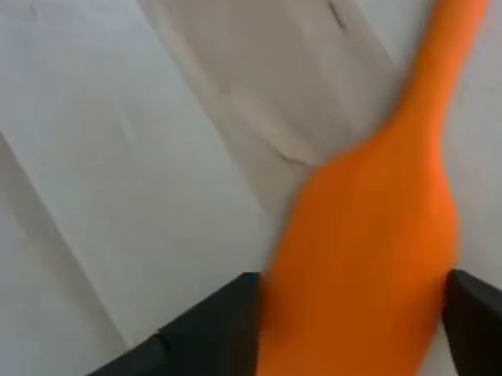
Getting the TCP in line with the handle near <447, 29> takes 12 mm right and 57 mm up.
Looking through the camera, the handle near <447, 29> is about 82 mm away.
